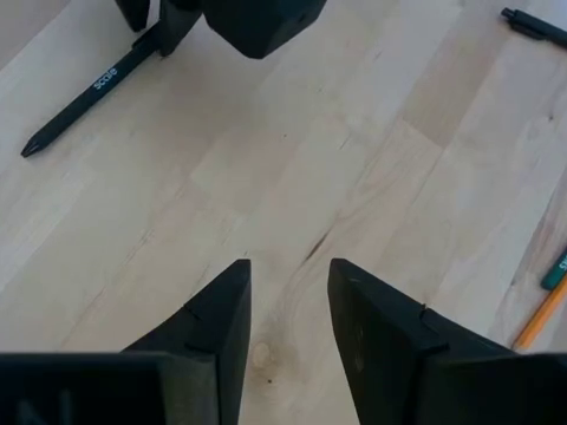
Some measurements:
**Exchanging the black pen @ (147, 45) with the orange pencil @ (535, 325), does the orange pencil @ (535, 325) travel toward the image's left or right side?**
left

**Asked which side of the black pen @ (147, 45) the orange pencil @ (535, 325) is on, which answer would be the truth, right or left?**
right

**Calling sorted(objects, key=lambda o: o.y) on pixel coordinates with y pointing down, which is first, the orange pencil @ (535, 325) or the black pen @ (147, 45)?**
the black pen

